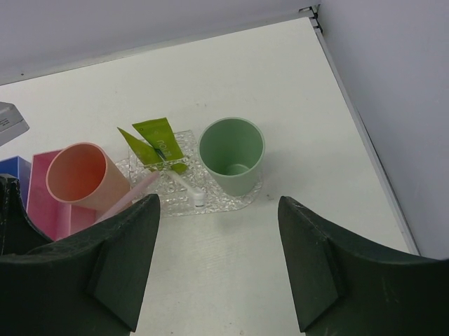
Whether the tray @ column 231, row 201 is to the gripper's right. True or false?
true
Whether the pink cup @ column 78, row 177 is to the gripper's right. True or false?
false
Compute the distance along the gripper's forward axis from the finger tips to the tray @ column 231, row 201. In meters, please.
About 0.174 meters along the axis.
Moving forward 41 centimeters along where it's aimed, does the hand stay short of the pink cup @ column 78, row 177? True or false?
false
